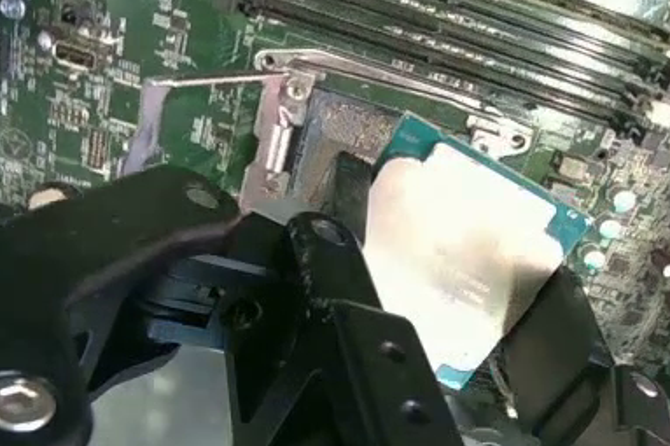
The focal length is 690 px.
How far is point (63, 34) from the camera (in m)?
0.235
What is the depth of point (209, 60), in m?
0.245
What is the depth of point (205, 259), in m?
0.100
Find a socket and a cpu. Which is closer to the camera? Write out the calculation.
Socket: at (319, 142), depth: about 25.5 cm
Cpu: at (462, 259), depth: about 14.4 cm
Comparison: 14.4 < 25.5
Closer: cpu
